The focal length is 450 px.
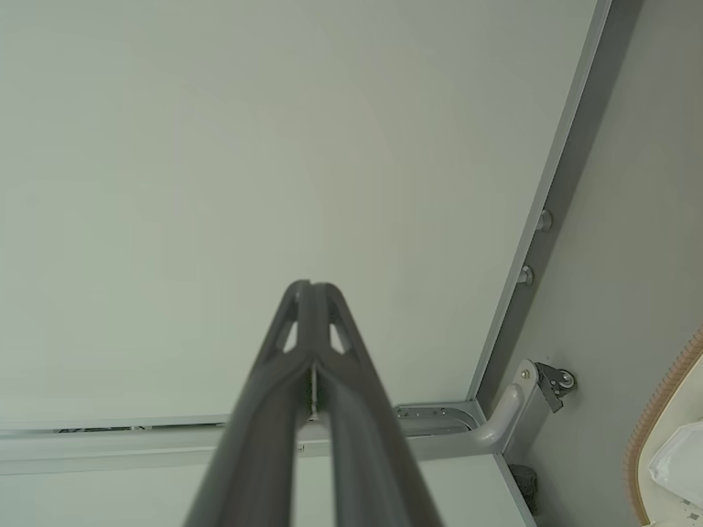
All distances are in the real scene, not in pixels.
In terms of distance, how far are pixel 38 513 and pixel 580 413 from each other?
0.861 m

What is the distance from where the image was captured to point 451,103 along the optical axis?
621 mm

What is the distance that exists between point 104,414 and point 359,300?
1.786 feet

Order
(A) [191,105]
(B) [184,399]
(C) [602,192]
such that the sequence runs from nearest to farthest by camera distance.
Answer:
(A) [191,105]
(C) [602,192]
(B) [184,399]

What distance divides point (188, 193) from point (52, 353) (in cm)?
39.5

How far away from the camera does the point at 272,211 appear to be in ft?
2.172

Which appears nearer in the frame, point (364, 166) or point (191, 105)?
point (191, 105)

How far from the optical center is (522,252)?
2.566 ft

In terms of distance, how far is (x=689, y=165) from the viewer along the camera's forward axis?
0.556 metres

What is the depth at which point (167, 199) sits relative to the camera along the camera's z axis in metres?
0.619

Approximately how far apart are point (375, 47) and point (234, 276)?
39.4cm

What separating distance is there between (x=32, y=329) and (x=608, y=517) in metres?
0.941

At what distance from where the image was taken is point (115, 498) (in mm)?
671

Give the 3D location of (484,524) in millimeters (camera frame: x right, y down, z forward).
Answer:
(210, 416, 740)

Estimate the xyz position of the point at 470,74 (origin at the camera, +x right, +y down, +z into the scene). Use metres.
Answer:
(0.154, -0.247, 0.603)

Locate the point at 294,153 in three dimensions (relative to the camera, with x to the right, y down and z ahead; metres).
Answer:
(-0.079, -0.153, 0.620)

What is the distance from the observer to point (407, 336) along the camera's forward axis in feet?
2.780

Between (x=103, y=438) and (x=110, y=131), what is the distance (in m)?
0.559

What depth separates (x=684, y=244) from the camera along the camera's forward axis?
56.8cm

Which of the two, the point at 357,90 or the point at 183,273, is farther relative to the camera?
the point at 183,273

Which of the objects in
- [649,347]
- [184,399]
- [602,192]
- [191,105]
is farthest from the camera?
[184,399]

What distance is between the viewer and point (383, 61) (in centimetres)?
57.5
